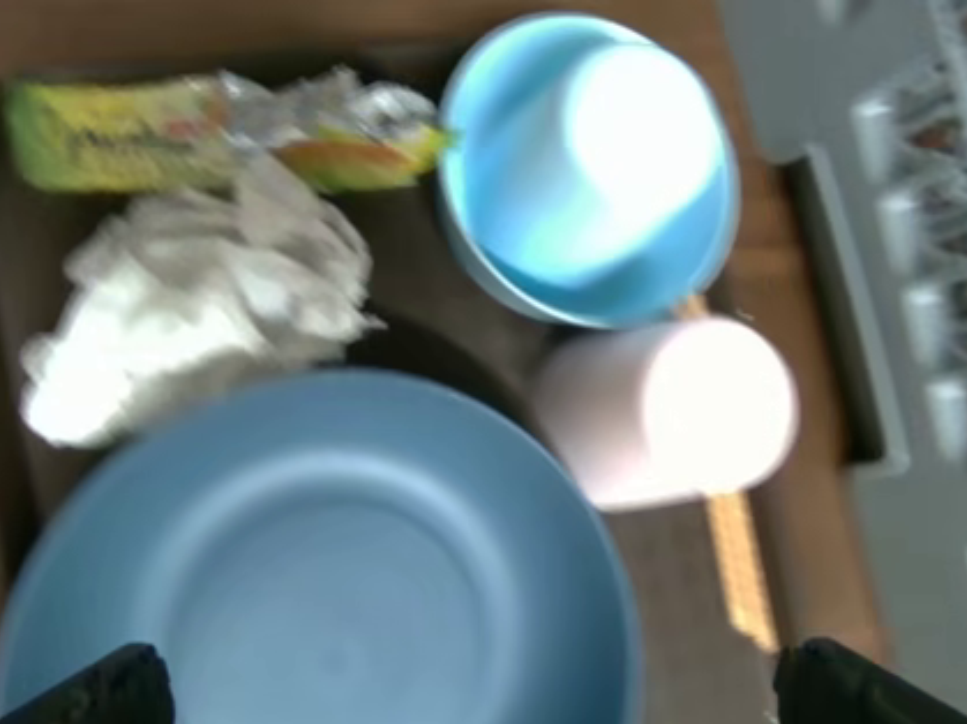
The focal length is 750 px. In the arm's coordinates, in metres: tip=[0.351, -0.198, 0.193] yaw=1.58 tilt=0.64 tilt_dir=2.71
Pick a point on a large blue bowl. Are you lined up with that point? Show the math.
Large blue bowl: pixel (319, 623)
Going straight down, the gripper lands at: (309, 562)
Error right in the picture ≈ 0.005 m
Error up in the picture ≈ -0.022 m
Picture right, in the arm's axes = (cos(yaw), sin(yaw)) = (cos(1.58), sin(1.58)) = (-0.009, 1.000)
Picture up, in the arm's axes = (-sin(yaw), cos(yaw)) = (-1.000, -0.009)
Move = error right × picture right + error up × picture up = 0.005 × (-0.009, 1.000) + (-0.022) × (-1.000, -0.009) = (0.022, 0.005) m
Target = tip + move = (0.351, -0.198) + (0.022, 0.005) = (0.373, -0.193) m
Distance to move = √(0.022² + 0.005²) = 0.023 m
Lined up (within 0.02 m)? 0.023 ≥ 0.02, so no
